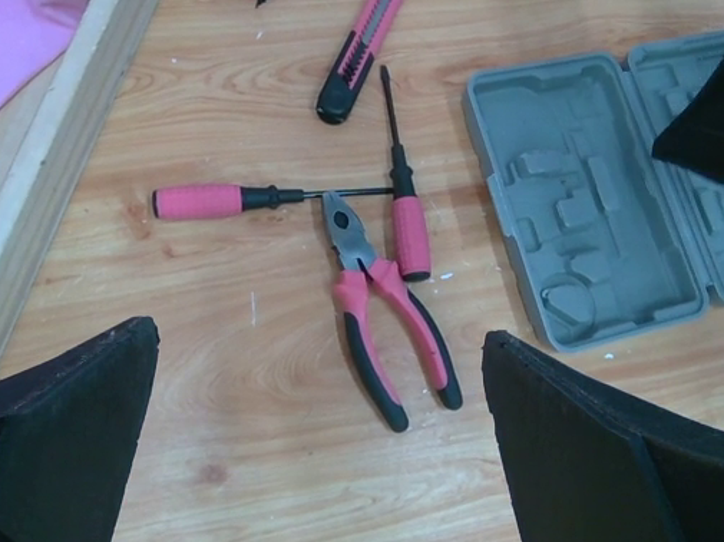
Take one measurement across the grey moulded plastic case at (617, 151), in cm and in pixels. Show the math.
True size: about 20.3 cm
Opposite edges: (593, 54), (662, 327)
Size in the image = sqrt((662 - 593)^2 + (327 - 54)^2) = 282 px
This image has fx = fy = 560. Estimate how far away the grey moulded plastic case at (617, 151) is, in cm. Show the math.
Depth = focal length * true size / size in the image = 560 * 20.3 / 282 = 40.3 cm
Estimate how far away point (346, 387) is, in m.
0.36
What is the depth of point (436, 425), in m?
0.36
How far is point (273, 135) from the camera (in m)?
0.39
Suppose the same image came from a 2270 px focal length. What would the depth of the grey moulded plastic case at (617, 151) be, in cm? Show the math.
Depth = focal length * true size / size in the image = 2270 * 20.3 / 282 = 163.4 cm
